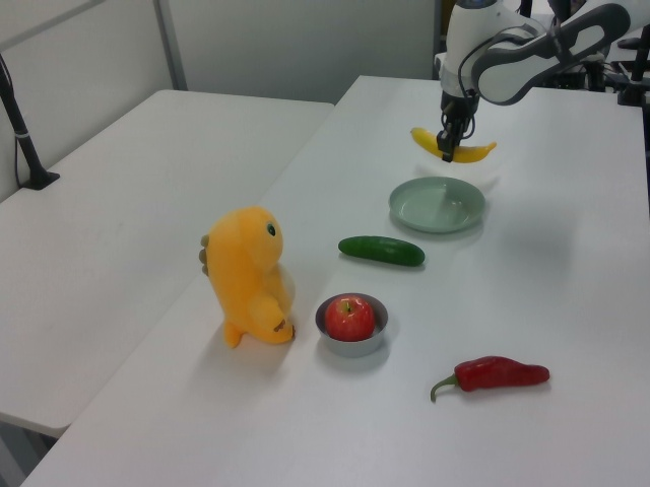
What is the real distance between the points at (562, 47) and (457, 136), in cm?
34.2
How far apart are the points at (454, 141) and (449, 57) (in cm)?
19.7
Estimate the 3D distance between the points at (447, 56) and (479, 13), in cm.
11.2
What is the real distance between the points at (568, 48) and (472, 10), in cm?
18.8
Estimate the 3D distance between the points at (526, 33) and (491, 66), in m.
0.104
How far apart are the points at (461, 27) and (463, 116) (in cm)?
19.2
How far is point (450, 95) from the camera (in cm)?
121.4
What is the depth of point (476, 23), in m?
1.074
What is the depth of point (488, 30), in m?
1.087
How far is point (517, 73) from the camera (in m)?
1.013
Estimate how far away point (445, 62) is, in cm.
116.8
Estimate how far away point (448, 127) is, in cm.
125.4
